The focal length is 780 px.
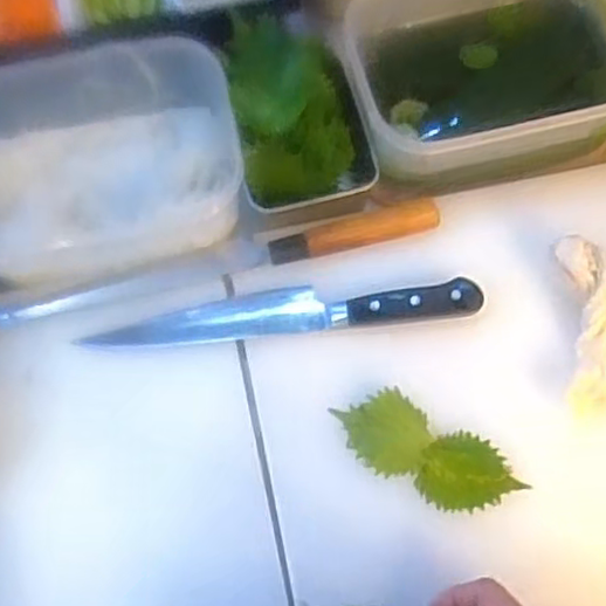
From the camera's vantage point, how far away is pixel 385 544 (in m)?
0.571

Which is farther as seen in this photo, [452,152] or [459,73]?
[459,73]

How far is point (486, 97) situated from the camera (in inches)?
27.84

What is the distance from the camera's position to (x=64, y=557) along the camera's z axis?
2.022 ft

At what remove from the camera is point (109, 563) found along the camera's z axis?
62.4 cm

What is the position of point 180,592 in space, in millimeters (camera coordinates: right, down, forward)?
(-98, 232, 627)

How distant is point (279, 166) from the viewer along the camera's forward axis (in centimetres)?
62.0

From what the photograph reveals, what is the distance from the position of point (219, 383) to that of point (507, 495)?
0.785 feet

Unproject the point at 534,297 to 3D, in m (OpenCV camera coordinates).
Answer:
(0.183, -0.004, 0.618)

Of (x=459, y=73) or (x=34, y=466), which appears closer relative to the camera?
(x=34, y=466)

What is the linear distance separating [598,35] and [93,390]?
0.525 m

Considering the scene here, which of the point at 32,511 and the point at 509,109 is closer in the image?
the point at 32,511

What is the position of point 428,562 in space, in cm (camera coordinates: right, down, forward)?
(9.1, 18.7, 56.6)

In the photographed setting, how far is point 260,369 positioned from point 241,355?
2.2cm

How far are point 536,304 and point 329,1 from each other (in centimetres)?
33.6

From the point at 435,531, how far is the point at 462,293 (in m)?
0.181

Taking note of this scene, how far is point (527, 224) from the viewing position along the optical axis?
63.4cm

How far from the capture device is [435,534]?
0.573 metres

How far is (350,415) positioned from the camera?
598 millimetres

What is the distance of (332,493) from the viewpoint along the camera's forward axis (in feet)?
1.922

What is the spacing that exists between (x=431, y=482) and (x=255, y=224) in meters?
0.255
